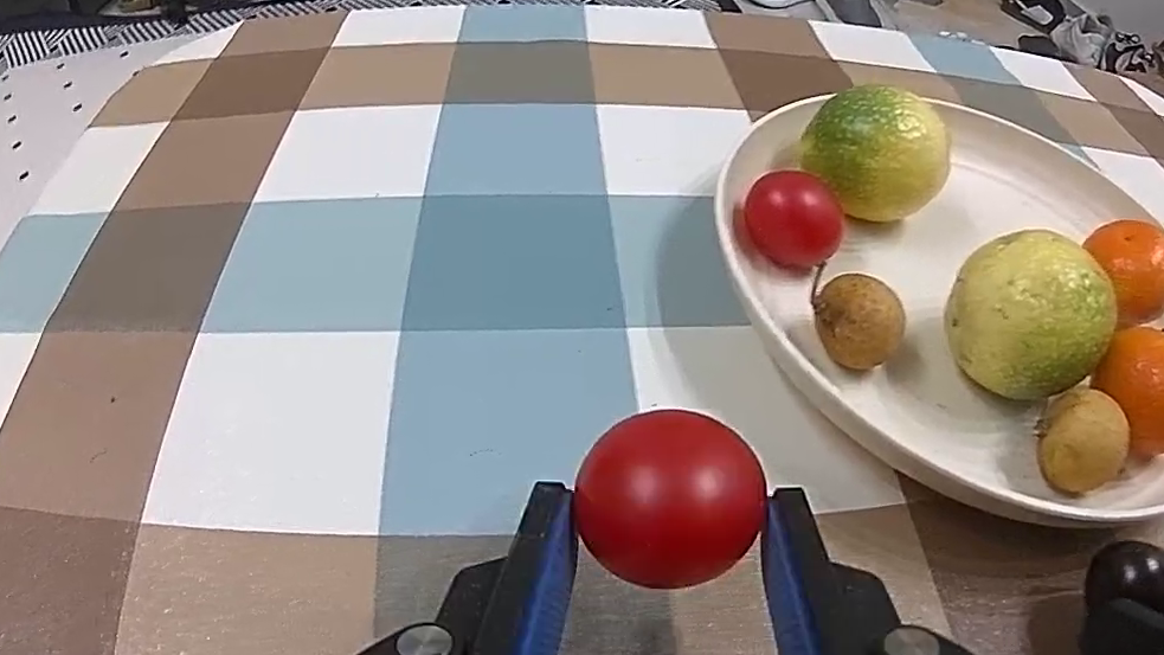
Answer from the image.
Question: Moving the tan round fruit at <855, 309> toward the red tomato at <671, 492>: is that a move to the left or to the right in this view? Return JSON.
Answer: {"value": "left"}

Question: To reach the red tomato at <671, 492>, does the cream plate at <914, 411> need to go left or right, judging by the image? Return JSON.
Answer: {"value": "left"}

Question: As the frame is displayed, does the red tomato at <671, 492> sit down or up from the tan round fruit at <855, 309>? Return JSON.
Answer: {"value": "down"}

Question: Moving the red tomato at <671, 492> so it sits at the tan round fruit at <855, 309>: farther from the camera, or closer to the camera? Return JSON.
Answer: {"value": "farther"}

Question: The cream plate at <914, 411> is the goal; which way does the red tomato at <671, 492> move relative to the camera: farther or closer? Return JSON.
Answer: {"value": "farther"}

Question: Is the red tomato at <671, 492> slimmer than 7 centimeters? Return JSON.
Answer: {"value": true}

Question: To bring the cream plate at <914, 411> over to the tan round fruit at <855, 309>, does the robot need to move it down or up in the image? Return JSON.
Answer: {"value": "up"}

